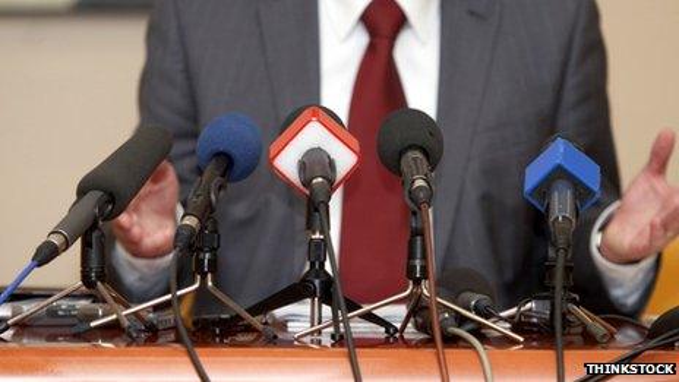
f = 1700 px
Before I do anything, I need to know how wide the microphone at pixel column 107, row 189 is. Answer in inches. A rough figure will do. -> 2 inches
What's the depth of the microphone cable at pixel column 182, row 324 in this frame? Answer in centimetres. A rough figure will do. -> 144 centimetres
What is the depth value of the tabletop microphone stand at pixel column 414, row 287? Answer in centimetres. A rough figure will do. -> 158 centimetres
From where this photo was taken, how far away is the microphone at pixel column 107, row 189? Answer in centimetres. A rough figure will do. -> 156 centimetres
